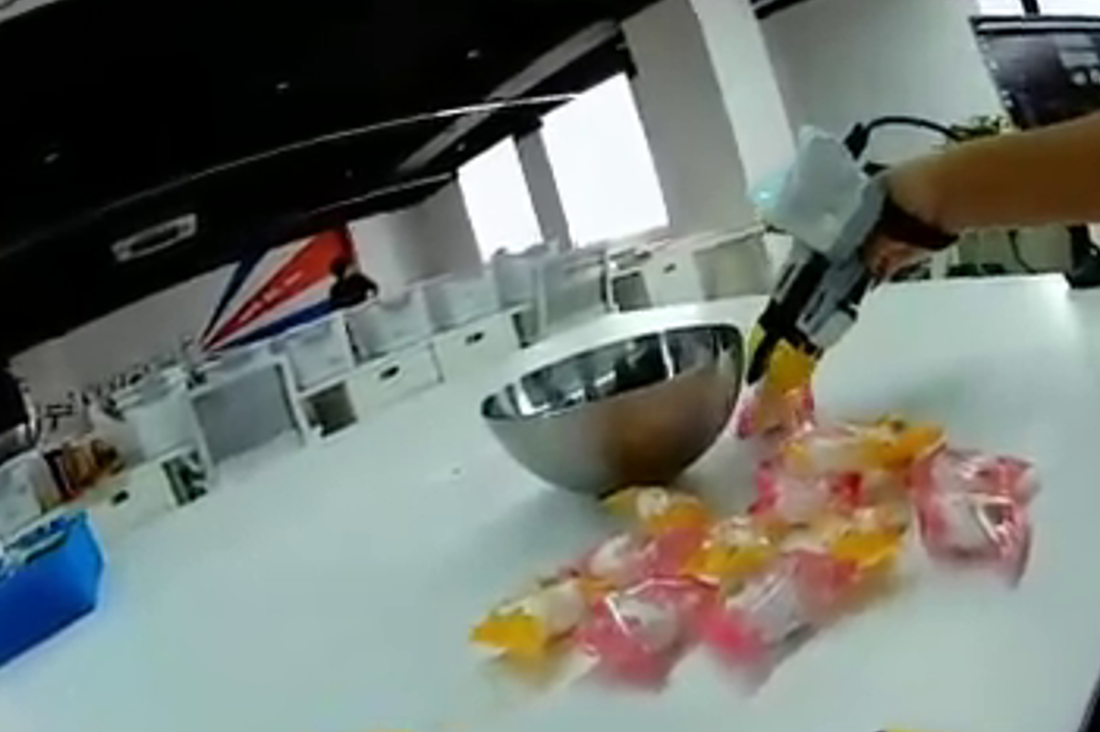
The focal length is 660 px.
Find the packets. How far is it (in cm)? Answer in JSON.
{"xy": [762, 557], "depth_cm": 31.1}
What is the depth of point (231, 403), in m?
2.066
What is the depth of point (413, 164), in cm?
568.2
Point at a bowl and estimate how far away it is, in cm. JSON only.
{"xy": [614, 403], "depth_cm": 39.1}
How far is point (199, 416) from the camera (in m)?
1.987
